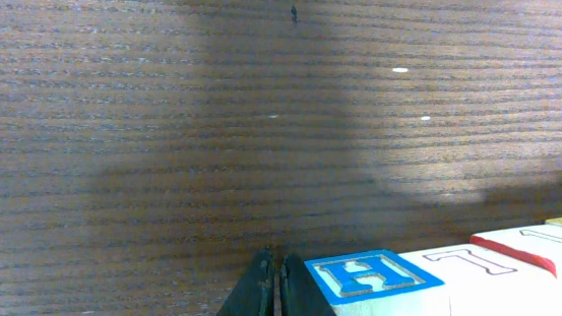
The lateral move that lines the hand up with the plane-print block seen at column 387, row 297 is 27 mm right.
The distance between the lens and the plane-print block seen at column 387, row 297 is 75 mm.
